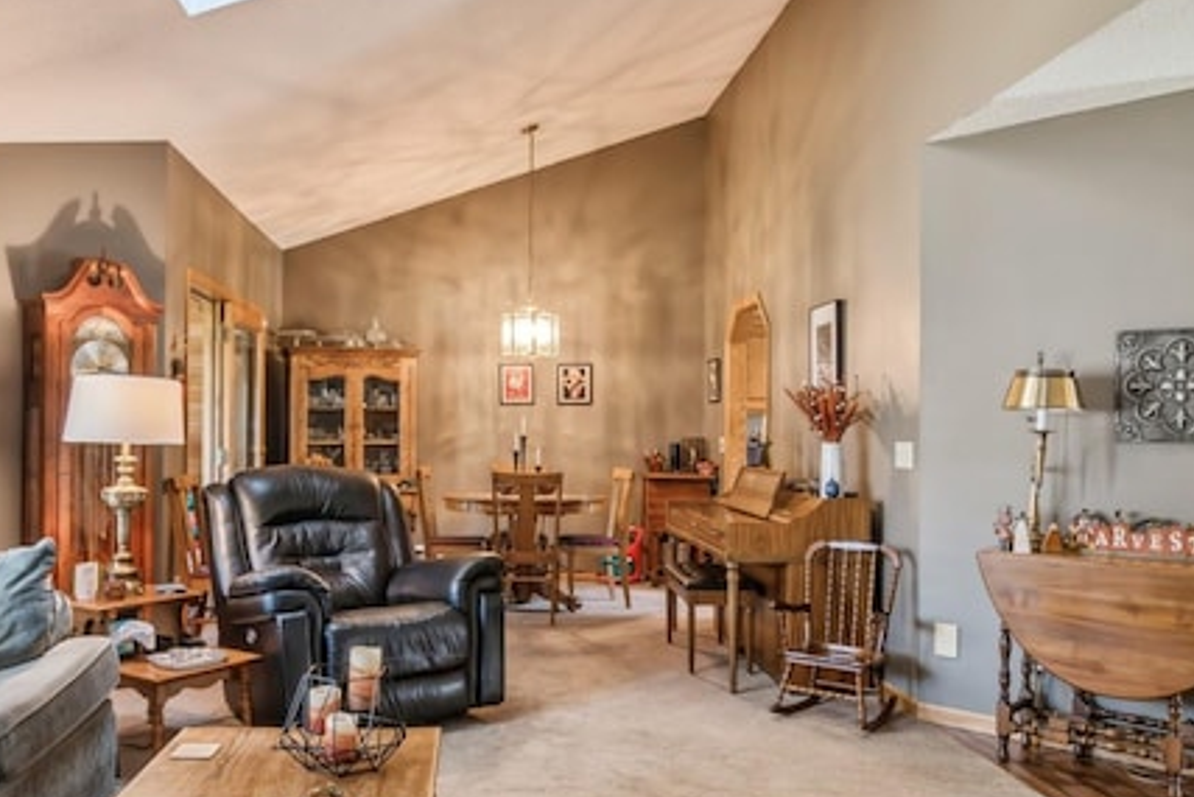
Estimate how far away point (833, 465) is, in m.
4.63
